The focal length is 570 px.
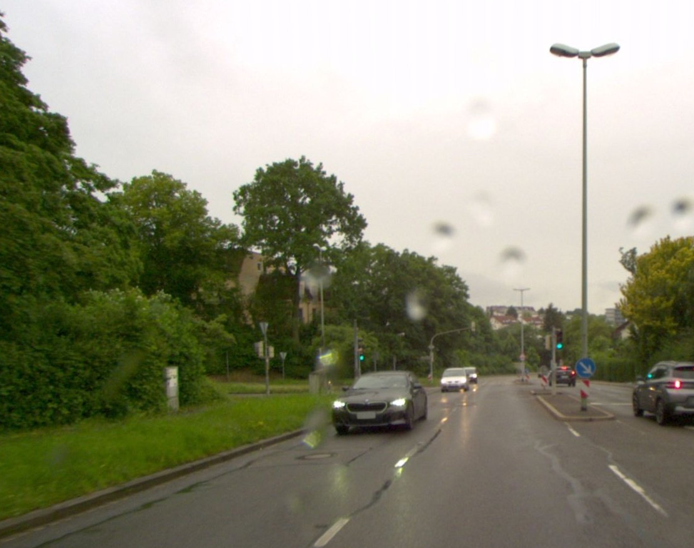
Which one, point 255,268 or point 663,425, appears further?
point 255,268

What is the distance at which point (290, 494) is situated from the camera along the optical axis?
25.5ft

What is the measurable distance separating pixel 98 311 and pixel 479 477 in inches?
679

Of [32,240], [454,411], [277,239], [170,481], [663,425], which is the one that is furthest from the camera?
[277,239]

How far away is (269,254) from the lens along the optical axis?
67032mm

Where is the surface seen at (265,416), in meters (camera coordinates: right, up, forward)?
(-1.80, -3.40, 14.05)

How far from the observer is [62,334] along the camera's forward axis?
16285mm

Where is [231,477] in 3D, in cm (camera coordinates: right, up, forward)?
(-179, -332, 960)

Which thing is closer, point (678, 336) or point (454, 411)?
point (454, 411)

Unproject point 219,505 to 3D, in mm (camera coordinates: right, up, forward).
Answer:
(-1560, -2949, 7530)

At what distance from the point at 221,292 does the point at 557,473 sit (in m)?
54.8

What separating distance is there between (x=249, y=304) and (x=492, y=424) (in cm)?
5038

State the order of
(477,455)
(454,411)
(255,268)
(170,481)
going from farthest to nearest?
1. (255,268)
2. (454,411)
3. (477,455)
4. (170,481)

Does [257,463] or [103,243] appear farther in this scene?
[103,243]

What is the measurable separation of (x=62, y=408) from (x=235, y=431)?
5.30 meters

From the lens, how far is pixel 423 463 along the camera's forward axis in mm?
9450

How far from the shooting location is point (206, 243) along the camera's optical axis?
5727 centimetres

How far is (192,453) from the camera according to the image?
1022 cm

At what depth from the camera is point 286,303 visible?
6548cm

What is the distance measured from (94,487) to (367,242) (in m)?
73.9

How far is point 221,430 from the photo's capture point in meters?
12.6

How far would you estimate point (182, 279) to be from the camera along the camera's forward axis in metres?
58.0

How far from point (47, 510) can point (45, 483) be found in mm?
520
